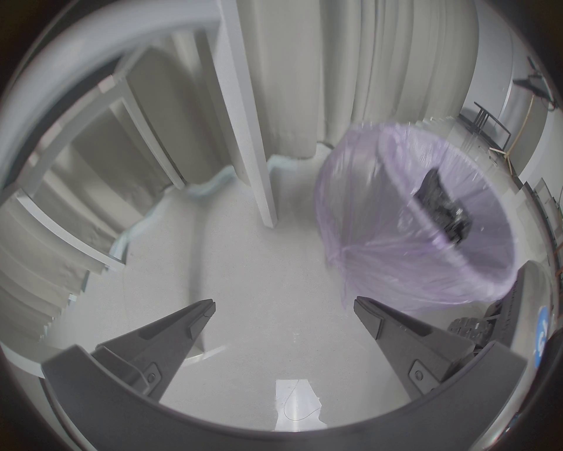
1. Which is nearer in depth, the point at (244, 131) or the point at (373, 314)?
The point at (373, 314).
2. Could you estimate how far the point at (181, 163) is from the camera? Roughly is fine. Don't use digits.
Thirty-seven centimetres.
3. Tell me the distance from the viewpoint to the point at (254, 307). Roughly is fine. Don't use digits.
Twenty-eight centimetres.
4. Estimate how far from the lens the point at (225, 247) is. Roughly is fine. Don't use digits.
Thirty-five centimetres.
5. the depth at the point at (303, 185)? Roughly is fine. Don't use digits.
Forty-three centimetres.
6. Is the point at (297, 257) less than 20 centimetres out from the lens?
No.
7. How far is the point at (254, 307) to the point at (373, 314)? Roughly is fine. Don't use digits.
Twenty-six centimetres.
